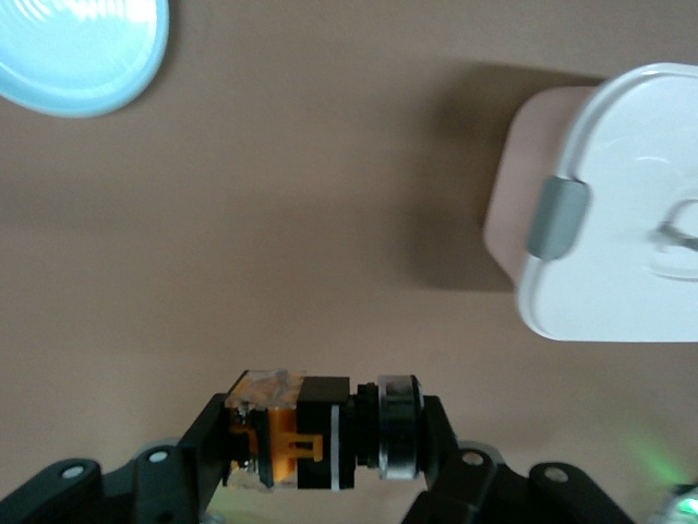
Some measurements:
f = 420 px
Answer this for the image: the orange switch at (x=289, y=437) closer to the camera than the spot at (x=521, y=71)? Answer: yes
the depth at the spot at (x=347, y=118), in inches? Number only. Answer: 16.5
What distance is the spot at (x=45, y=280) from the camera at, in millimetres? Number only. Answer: 442
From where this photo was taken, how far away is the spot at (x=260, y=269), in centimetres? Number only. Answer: 47.6
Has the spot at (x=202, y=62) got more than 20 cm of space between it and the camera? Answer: yes
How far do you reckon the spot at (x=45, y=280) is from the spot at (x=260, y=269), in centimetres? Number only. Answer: 22.3
